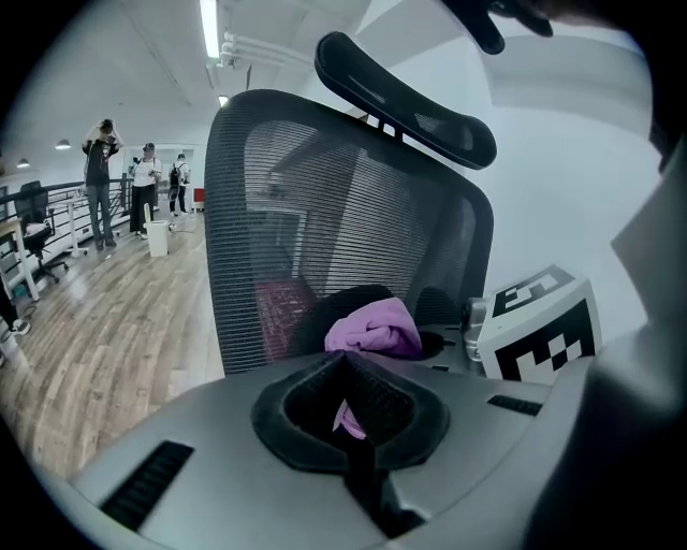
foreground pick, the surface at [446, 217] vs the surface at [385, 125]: the surface at [385, 125]
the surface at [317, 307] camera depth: 162 mm
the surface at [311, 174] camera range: 161 mm
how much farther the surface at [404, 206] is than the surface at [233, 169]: 91 mm
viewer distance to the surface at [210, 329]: 862 mm
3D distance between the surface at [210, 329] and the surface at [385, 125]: 1301 mm
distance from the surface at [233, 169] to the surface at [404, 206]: 217 mm
